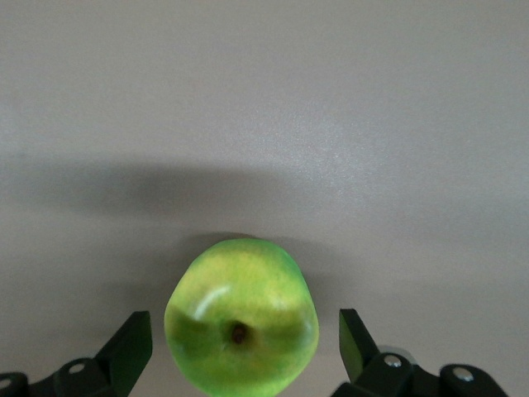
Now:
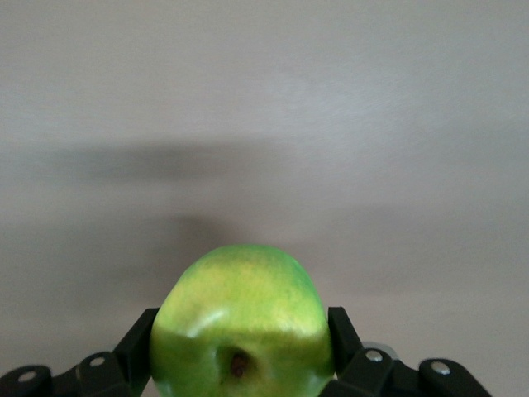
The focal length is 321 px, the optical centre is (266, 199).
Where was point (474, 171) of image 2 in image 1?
[398, 229]
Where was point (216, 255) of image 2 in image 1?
moved
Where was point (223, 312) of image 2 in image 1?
moved
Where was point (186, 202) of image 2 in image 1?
[30, 218]
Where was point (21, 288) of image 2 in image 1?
out of view
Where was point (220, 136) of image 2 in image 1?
[83, 143]
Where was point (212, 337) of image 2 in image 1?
moved
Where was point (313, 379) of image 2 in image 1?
moved
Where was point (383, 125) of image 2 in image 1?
[289, 157]
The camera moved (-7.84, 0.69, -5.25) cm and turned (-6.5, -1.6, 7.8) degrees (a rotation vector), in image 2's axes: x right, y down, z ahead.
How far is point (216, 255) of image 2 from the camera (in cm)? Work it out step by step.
In image 1: it moved, so can't triangulate
Depth ≈ 14.5 cm
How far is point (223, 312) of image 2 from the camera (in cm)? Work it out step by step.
In image 1: it moved, so can't triangulate
Depth ≈ 12.3 cm
